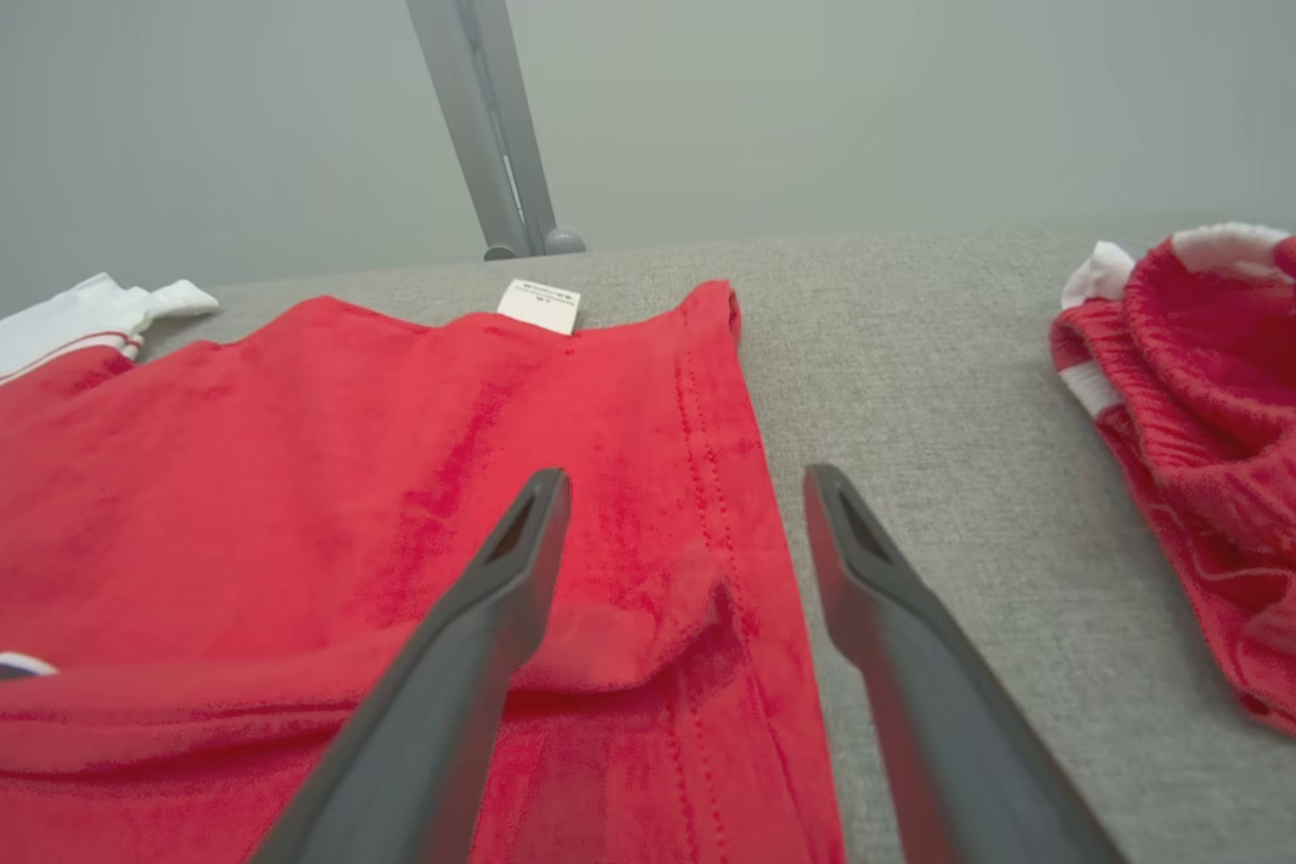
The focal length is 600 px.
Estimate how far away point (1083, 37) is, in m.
0.466
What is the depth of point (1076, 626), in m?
0.124
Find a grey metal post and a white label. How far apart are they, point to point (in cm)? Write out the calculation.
Grey metal post: pixel (488, 121), depth ≈ 52.5 cm
White label: pixel (540, 303), depth ≈ 21.6 cm
Difference in the image plane ≈ 25.6 cm
Depth difference = 52.5 - 21.6 = 30.9 cm
Straight-line distance = √(difference in the image plane² + depth difference²) = √(25.6² + 30.9²) = 40.1 cm
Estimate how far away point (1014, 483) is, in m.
0.152
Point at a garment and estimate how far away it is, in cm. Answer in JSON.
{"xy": [310, 463], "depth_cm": 16.4}
